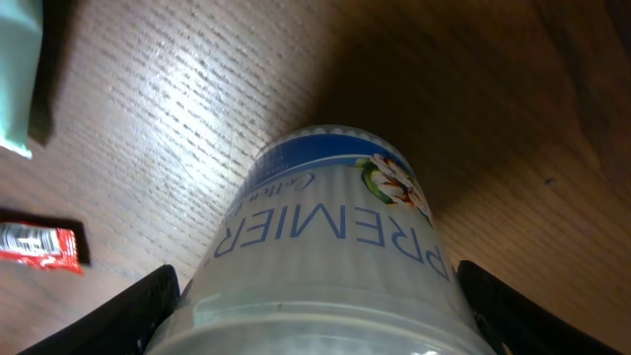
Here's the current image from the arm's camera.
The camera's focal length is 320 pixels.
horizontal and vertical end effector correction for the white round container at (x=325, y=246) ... Right by 0 cm; up by 3 cm
